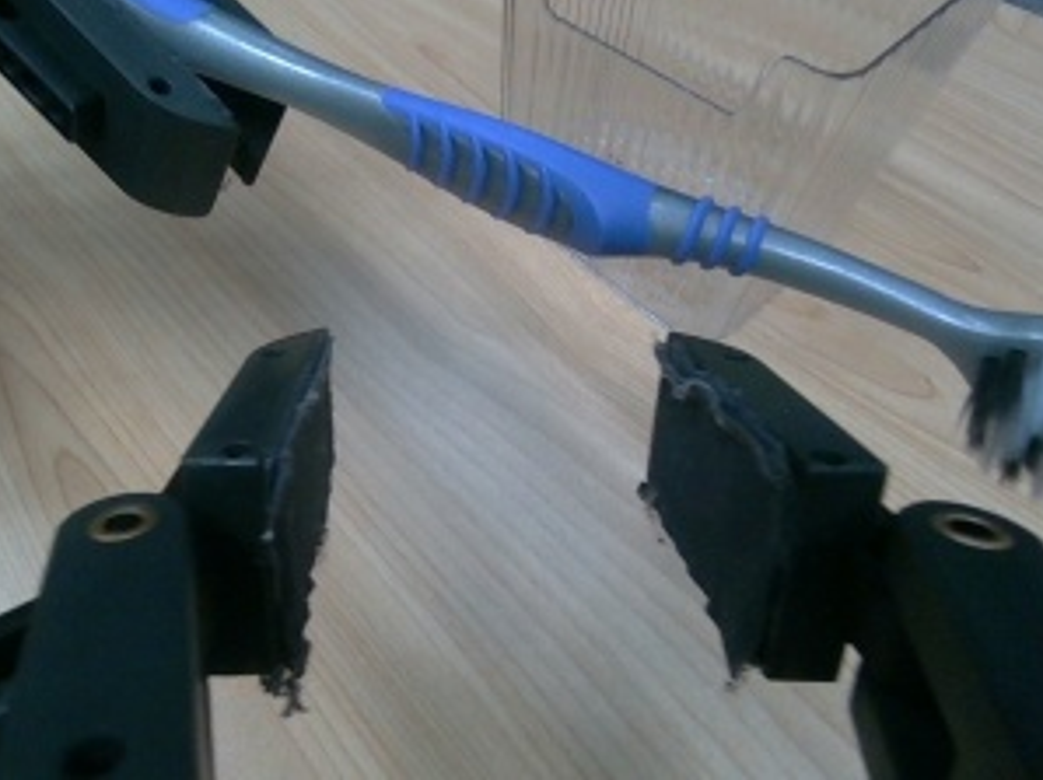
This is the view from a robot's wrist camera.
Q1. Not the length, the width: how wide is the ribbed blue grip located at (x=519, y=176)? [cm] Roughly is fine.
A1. 1 cm

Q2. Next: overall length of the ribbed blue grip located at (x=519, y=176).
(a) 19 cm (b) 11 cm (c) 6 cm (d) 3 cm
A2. (d)

